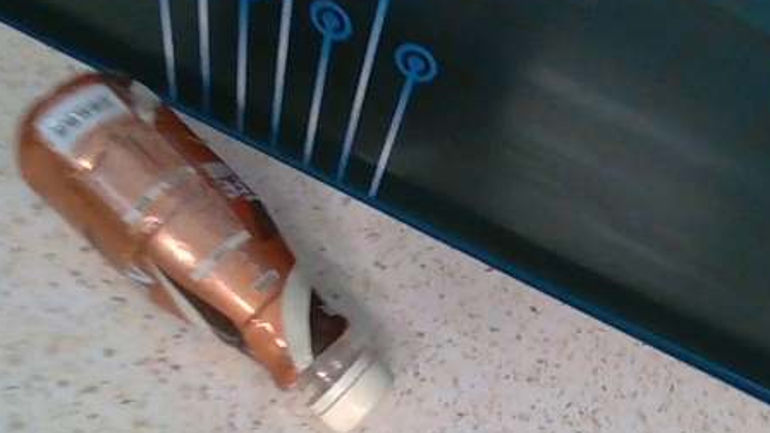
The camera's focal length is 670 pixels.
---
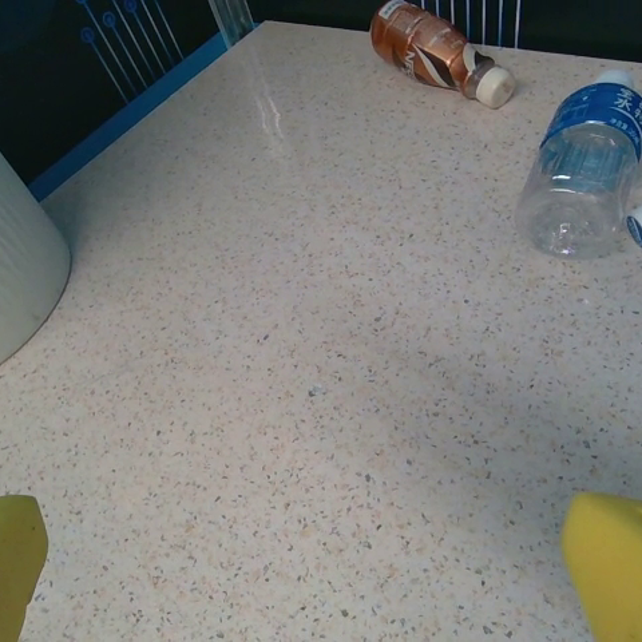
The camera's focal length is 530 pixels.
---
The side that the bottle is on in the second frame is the right.
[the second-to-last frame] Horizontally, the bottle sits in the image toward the left.
